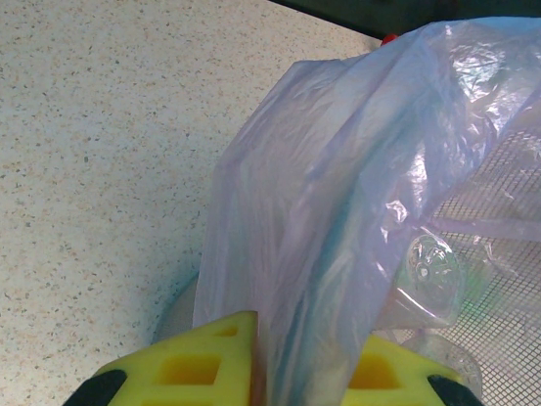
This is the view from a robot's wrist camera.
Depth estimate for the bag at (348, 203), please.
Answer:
0.067 m.
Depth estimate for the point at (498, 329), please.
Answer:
0.228 m.
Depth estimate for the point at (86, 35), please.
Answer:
0.356 m.
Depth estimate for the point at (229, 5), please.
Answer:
0.439 m.
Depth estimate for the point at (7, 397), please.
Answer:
0.264 m.
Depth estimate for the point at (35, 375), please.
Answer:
0.274 m.
